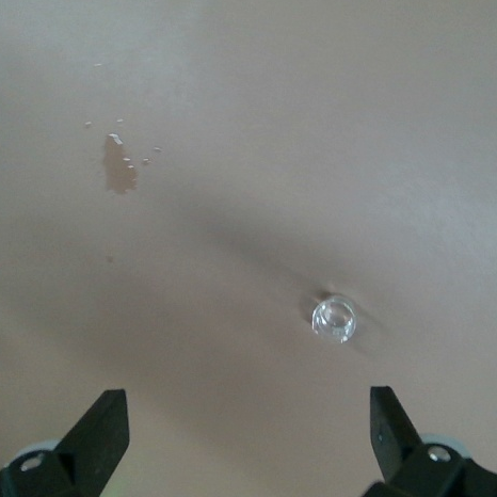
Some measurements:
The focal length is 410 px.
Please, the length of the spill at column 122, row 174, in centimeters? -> 8.8 cm
